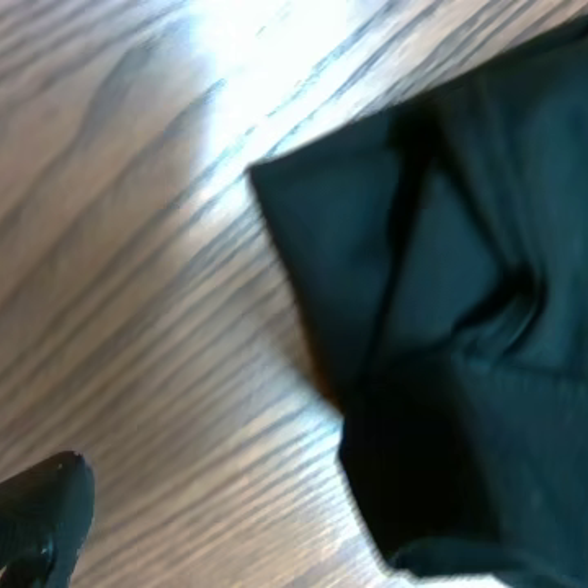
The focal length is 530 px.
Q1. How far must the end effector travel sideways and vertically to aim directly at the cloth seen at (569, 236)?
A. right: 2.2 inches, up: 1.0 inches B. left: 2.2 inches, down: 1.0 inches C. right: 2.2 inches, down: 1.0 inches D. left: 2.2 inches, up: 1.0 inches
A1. A

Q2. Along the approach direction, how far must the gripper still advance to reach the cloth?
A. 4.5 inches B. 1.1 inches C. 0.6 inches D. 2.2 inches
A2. D

